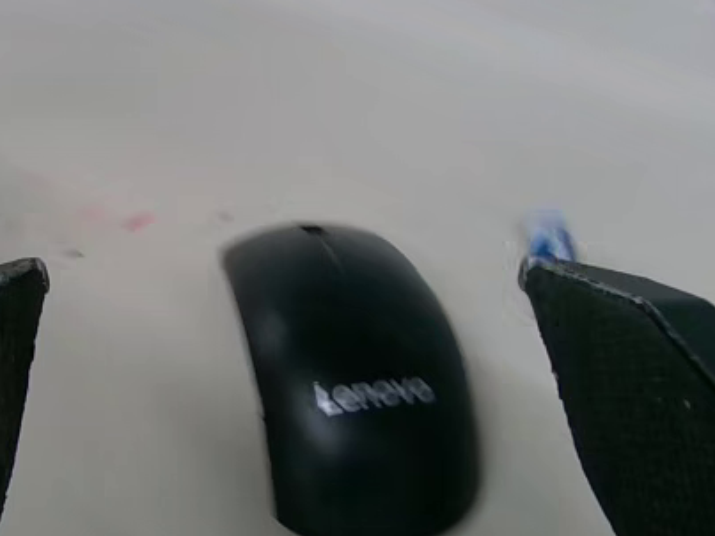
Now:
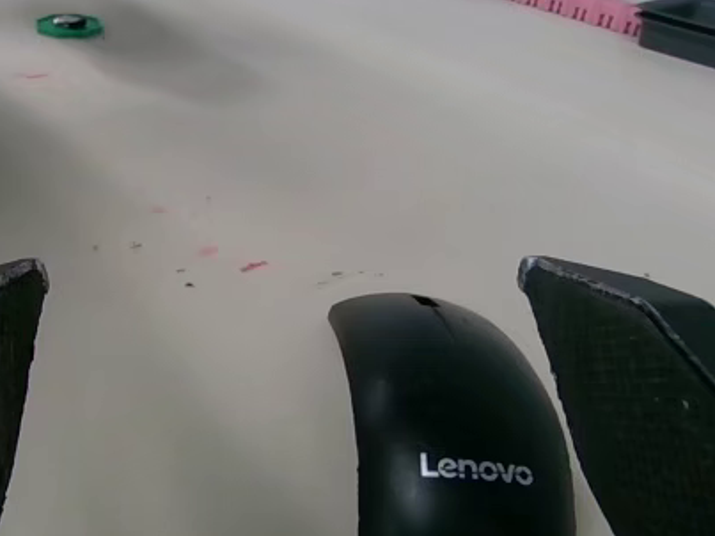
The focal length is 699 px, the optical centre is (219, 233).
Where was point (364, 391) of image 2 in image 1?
[259, 332]
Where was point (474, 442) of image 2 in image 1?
[368, 363]
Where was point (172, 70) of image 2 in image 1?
[32, 26]
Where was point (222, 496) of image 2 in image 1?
[128, 467]
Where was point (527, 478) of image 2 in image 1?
[428, 395]
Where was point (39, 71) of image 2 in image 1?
out of view
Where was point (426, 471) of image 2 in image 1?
[327, 402]
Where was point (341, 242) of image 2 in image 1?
[225, 180]
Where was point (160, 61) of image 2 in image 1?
[18, 18]
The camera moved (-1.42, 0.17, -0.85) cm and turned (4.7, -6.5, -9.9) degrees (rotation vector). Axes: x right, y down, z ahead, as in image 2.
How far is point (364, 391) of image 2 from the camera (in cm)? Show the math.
Match in image 1: (259, 332)
Lens distortion: small
With the camera's turn undone = (259, 332) rotated by (-4.7, 6.5, 9.9) degrees = (317, 405)
Disparity in x = 317 − 364 = -47 px
Pixels from centre = 317 − 219 = 98 px
Depth = (focal length × move right − pixels from centre × move ahead) ÷ disparity = (699 × (-1.42) − 98 × (-0.85)) ÷ (-47) = (-992.58 − (-83.3)) ÷ (-47) = -909.28 ÷ (-47) = 19.3 cm
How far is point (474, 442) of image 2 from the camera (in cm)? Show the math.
Match in image 1: (368, 363)
Lens distortion: small
With the camera's turn undone = (368, 363) rotated by (-4.7, 6.5, 9.9) degrees = (426, 460)
Disparity in x = 426 − 474 = -48 px
Pixels from centre = 426 − 219 = 207 px
Depth = (focal length × move right − pixels from centre × move ahead) ÷ disparity = (699 × (-1.42) − 207 × (-0.85)) ÷ (-48) = (-992.58 − (-175.95)) ÷ (-48) = -816.63 ÷ (-48) = 17.0 cm
